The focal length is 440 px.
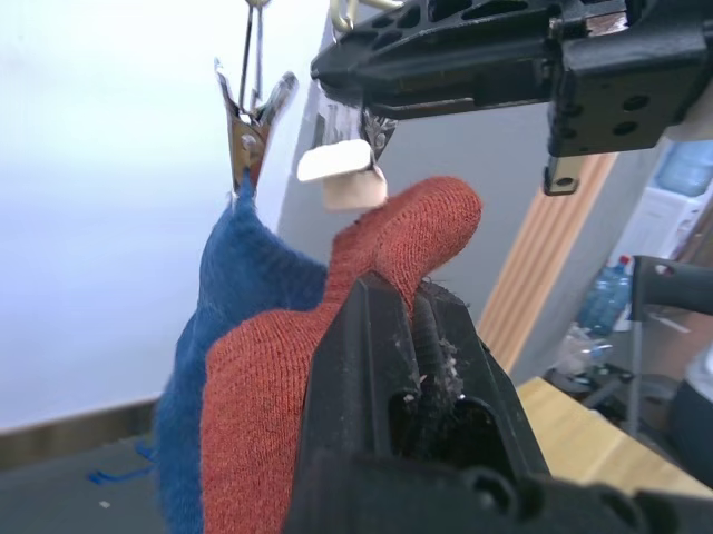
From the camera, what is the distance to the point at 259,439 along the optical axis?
0.080 meters

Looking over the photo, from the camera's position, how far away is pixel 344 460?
47 millimetres

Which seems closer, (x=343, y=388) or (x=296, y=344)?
(x=343, y=388)

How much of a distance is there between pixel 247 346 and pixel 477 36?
0.094 m

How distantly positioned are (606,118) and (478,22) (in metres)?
0.040

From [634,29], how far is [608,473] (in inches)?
16.71

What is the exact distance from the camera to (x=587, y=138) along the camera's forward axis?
0.381ft

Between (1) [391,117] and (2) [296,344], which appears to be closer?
(2) [296,344]

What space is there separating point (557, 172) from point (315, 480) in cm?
12.3

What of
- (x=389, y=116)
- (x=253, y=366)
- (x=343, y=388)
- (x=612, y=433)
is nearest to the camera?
(x=343, y=388)

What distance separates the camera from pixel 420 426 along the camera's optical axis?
64mm

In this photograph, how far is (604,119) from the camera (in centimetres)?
10.9

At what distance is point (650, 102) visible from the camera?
4.02 inches

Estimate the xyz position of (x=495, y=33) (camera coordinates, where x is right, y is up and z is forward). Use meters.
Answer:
(0.034, 0.058, 0.109)

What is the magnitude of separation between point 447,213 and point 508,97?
0.048 m

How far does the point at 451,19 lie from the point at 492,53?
0.045 feet

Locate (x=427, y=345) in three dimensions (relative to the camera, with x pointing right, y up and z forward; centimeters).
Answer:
(1.1, -1.3, 7.4)

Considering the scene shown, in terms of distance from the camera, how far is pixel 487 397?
64mm

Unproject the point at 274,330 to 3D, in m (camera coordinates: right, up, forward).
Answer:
(-0.018, -0.014, 0.093)

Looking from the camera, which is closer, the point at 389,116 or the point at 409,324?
the point at 409,324

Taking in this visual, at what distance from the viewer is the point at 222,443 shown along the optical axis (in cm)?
8.3

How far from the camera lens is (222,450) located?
0.271 feet

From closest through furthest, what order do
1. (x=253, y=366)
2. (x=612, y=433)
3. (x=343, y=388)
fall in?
1. (x=343, y=388)
2. (x=253, y=366)
3. (x=612, y=433)
